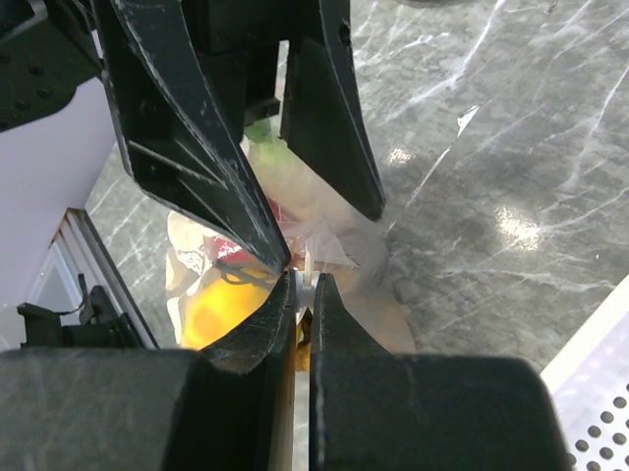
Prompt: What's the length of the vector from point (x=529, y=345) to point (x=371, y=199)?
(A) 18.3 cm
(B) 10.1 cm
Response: A

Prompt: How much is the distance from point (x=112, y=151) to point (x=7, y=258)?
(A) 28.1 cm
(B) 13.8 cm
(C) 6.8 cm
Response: A

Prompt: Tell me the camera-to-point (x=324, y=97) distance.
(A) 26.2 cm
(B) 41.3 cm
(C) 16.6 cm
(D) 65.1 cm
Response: C

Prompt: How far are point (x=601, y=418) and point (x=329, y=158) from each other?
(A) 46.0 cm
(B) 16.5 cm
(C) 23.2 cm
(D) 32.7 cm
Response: C

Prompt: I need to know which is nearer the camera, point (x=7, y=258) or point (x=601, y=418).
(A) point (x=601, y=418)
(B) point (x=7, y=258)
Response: A

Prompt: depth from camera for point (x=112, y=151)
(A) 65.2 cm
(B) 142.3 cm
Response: A

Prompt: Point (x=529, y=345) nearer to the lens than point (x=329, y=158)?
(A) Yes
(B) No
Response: B

